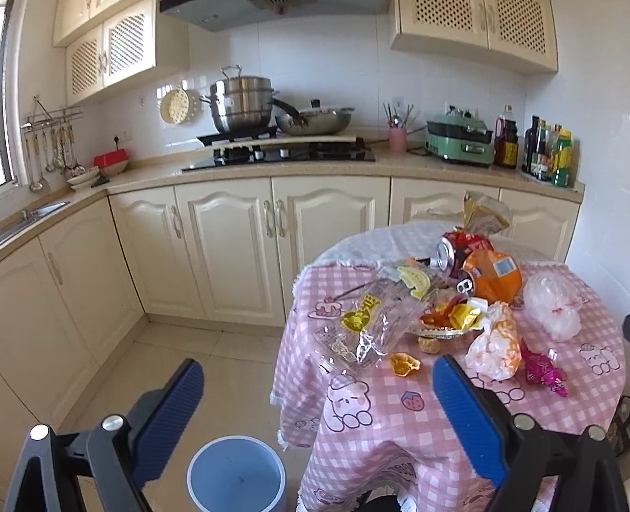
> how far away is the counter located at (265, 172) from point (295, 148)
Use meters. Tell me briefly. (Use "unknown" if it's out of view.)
roughly 0.234 m
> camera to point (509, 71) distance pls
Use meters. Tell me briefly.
About 1.103 m.
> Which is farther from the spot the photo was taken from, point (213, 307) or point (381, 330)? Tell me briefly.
Point (213, 307), by depth.
